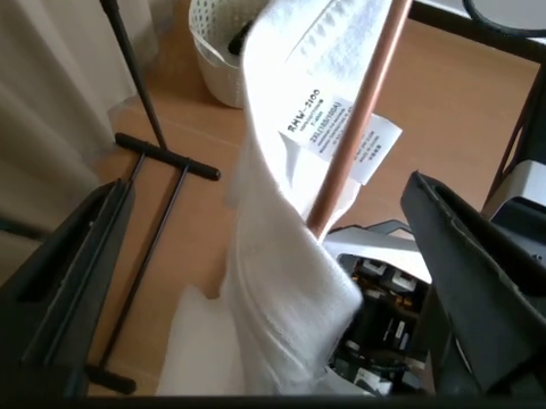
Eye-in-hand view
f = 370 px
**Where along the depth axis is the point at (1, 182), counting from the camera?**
It's about 2.9 feet away.

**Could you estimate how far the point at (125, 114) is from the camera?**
It's 4.6 feet away.

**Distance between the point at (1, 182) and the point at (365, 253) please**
Best guess: 3.2 feet.

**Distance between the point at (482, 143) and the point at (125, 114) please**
About 4.6 feet apart.

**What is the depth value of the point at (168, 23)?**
The camera is 4.9 feet from the point at (168, 23).

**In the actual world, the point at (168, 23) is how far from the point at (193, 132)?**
Around 1.6 feet, point to point.

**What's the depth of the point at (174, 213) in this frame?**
Roughly 4.3 feet.

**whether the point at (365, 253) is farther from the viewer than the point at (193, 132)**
no

